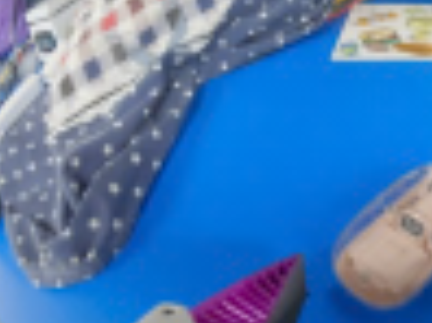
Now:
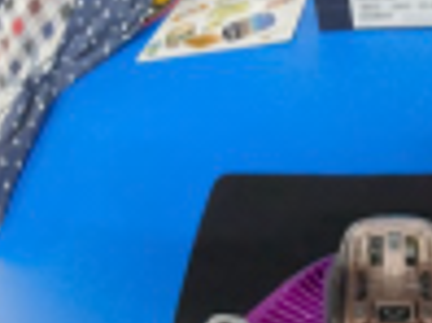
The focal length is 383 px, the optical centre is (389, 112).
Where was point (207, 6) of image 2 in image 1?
[397, 15]
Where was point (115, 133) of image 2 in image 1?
[345, 137]
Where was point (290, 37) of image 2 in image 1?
out of view
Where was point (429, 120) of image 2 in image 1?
out of view
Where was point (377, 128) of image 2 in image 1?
out of view
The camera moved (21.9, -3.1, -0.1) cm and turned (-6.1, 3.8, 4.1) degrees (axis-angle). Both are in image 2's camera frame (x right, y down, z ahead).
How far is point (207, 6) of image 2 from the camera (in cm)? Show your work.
In image 1: (397, 15)
Lens distortion: too large to triangulate
Depth by eye: about 47.2 cm
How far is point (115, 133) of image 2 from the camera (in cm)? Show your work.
In image 1: (345, 137)
Lens distortion: too large to triangulate
Depth by eye: about 31.2 cm
